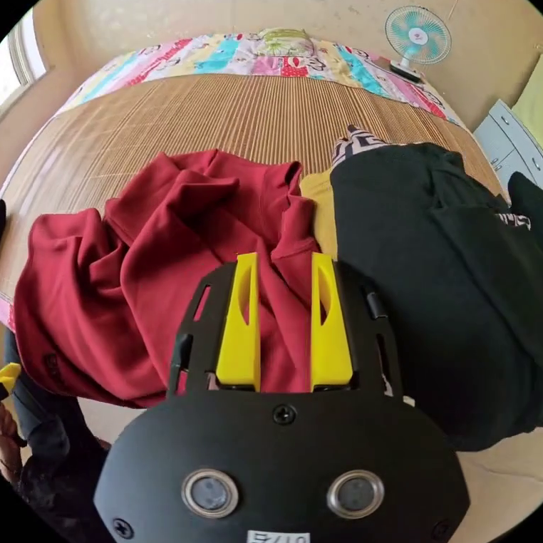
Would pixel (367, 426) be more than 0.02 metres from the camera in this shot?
Yes
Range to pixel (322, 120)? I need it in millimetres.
500 millimetres, roughly.
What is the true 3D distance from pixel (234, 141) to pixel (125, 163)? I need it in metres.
Just about 0.311 metres.
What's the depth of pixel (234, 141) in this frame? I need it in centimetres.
Maybe 45.2 centimetres.
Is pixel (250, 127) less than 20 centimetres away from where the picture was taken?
No
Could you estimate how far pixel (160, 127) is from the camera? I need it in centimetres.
Roughly 46.0 centimetres from the viewpoint.
